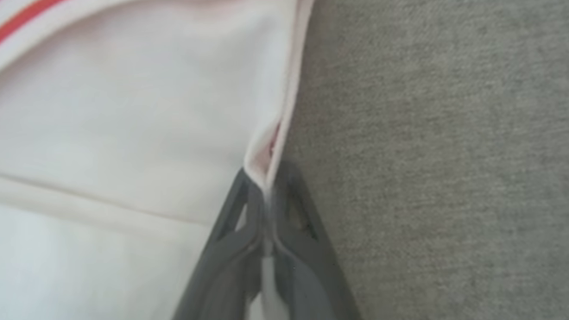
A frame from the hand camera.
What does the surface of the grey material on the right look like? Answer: Finely woven and slightly mottled.
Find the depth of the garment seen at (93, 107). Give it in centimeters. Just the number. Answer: 10.0
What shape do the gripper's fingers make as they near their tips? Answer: They taper to a narrow point.
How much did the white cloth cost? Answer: Can't tell from the photo.
